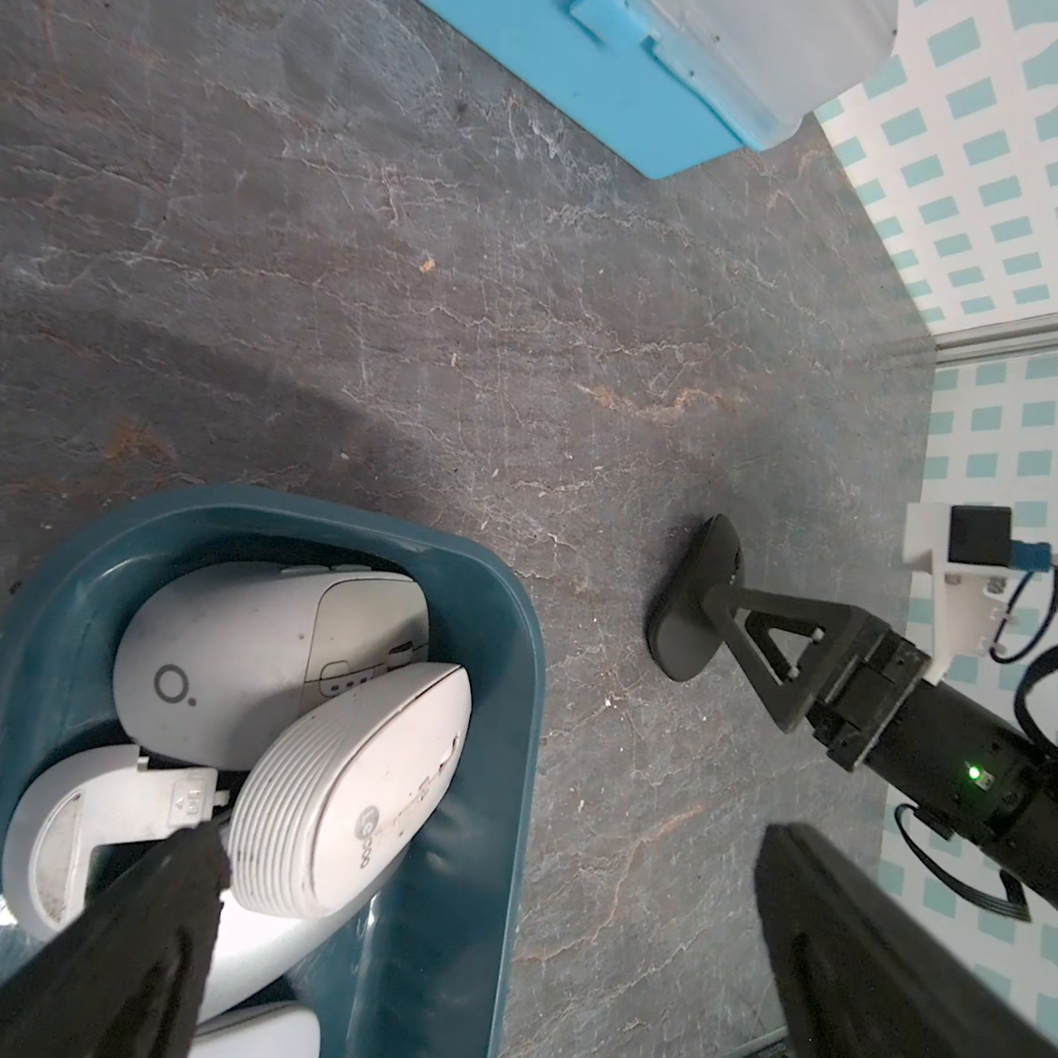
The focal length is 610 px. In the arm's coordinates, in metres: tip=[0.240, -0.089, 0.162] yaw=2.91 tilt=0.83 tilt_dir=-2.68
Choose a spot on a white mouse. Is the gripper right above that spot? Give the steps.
White mouse: at (248, 643)
Spot straight below the gripper: (235, 710)
Error right in the image ≈ 0.003 m
Error up in the image ≈ 0.019 m
Image right, in the arm's axes = (cos(yaw), sin(yaw)) = (cos(2.91), sin(2.91)) = (-0.973, 0.230)
Image up, in the arm's axes = (-sin(yaw), cos(yaw)) = (-0.230, -0.973)
Move = error right × image right + error up × image up = 0.003 × (-0.973, 0.230) + 0.019 × (-0.230, -0.973) = (-0.007, -0.018) m
Target = tip + move = (0.240, -0.089) + (-0.007, -0.018) = (0.233, -0.107) m
Length of the move = √((-0.007)² + (-0.018)²) = 0.019 m
Lined up (within 0.02 m)? 0.019 < 0.02, so yes
